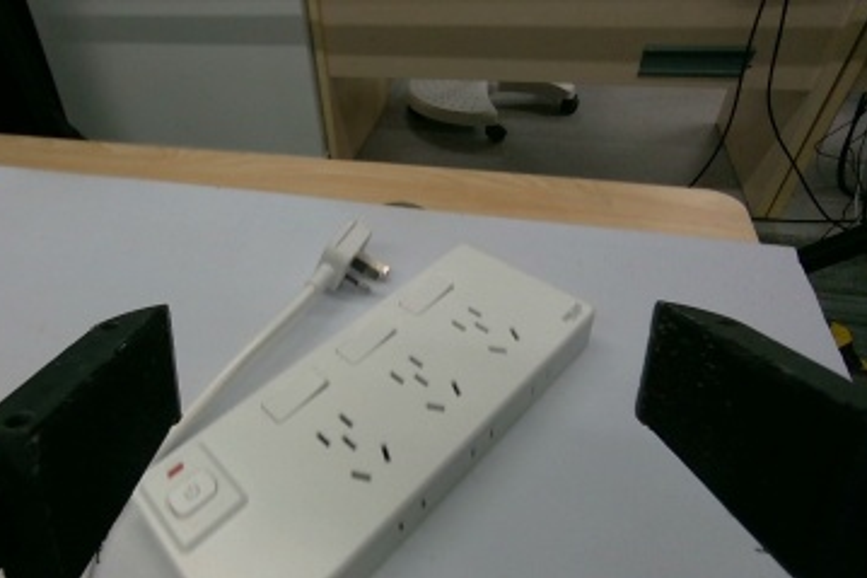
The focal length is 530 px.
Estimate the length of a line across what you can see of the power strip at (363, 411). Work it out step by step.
True span: about 8.7 cm
Endpoints: (319, 349), (432, 506)
Span in the image = sqrt((432 - 319)^2 + (506 - 349)^2) = 193 px
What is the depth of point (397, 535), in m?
0.200
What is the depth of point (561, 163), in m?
1.639
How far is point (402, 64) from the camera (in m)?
1.326
